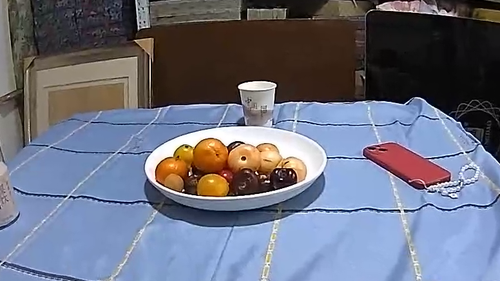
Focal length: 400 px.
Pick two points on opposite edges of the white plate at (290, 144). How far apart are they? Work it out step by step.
Actual size ≈ 24.9 cm
Edges: (144, 168), (324, 168)
Size in pixels = 324 − 144 = 180 px
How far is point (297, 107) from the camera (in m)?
0.862
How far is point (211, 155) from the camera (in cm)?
51.3
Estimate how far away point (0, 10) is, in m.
1.391
